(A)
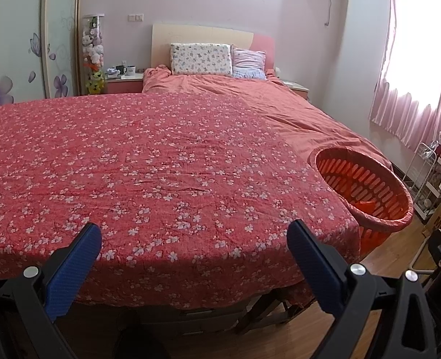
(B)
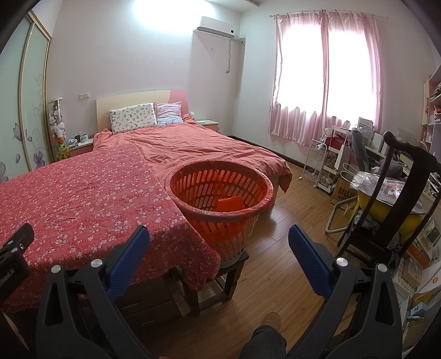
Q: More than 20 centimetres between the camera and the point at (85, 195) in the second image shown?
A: yes
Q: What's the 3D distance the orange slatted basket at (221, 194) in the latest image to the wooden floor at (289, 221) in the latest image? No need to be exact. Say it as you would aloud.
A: one hundred five centimetres
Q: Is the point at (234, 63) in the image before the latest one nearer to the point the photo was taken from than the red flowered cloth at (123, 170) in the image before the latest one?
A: no
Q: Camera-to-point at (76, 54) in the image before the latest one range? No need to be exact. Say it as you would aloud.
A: one hundred eighty-four centimetres
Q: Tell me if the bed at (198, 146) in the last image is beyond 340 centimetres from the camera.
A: no
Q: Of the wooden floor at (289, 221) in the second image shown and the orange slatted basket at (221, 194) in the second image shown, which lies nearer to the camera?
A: the orange slatted basket
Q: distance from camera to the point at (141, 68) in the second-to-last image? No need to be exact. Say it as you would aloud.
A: two hundred twenty-eight centimetres
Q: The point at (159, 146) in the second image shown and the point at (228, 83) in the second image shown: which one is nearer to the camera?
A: the point at (159, 146) in the second image shown
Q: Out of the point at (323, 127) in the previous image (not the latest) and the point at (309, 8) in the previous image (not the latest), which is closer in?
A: the point at (323, 127) in the previous image (not the latest)
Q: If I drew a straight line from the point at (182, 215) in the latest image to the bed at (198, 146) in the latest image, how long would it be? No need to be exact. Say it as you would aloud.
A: one hundred twenty-eight centimetres
